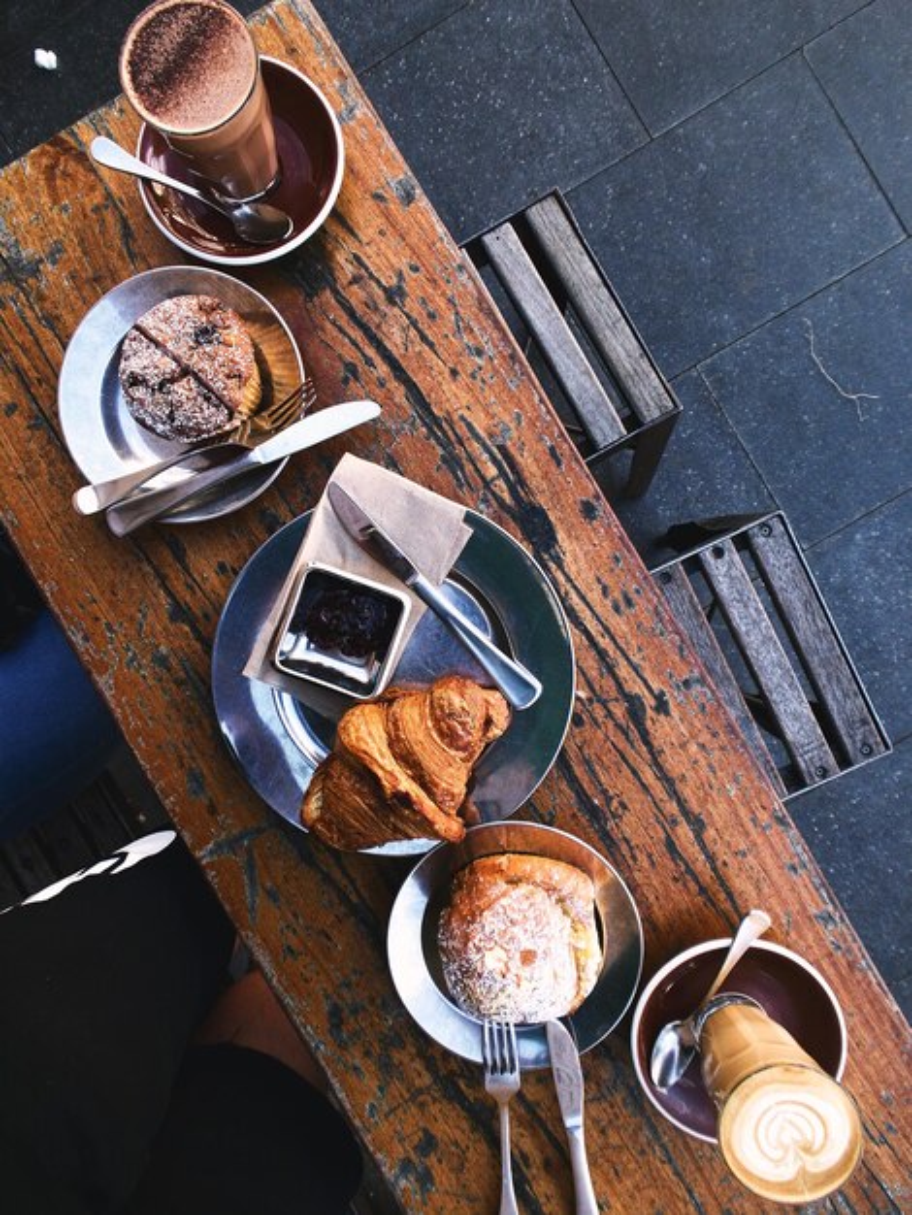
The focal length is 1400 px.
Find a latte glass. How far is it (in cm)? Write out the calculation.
Position in the image: (775, 1107)
Edge pixels: (713, 1002), (825, 1194)
Apparent size = √((825 - 713)² + (1194 - 1002)²) = 222 px
Actual size ≈ 13.3 cm
Distance from the camera = focal length · actual size / apparent size = 1400 · 13.3 / 222 = 83.9 cm
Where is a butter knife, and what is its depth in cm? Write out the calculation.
Position in the image: (241, 464)
Edge pixels: (109, 525), (377, 404)
Apparent size = √((377 - 109)² + (525 - 404)²) = 294 px
Actual size ≈ 19.4 cm
Distance from the camera = focal length · actual size / apparent size = 1400 · 19.4 / 294 = 92.4 cm
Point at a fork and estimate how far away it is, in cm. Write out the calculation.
Position in the image: (202, 445)
Edge pixels: (74, 507), (315, 396)
Apparent size = √((315 - 74)² + (507 - 396)²) = 265 px
Actual size ≈ 17.8 cm
Distance from the camera = focal length · actual size / apparent size = 1400 · 17.8 / 265 = 94.0 cm
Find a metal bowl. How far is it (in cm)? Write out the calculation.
Position in the image: (427, 957)
Edge pixels: (387, 938), (641, 944)
Apparent size = √((641 - 387)² + (944 - 938)²) = 254 px
Actual size ≈ 17.1 cm
Distance from the camera = focal length · actual size / apparent size = 1400 · 17.1 / 254 = 94.3 cm
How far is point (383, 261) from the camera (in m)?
0.97
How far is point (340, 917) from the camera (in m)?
0.97
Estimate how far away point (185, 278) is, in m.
0.94
